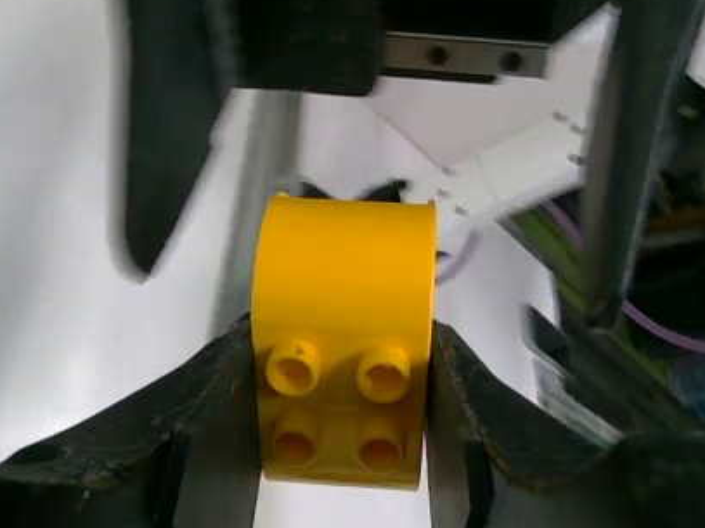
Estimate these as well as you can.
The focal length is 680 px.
The range from the camera to the surface at (x=605, y=289) is 124 mm.
The estimated depth of the surface at (x=612, y=289) from the camera is 124 mm.
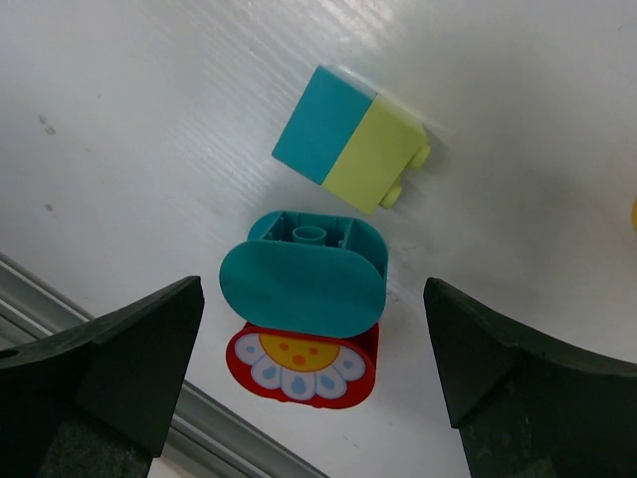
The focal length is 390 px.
The range from the camera to the surface at (x=339, y=64) is 140 mm.
The estimated depth of the surface at (x=301, y=76) from the camera is 144 mm.
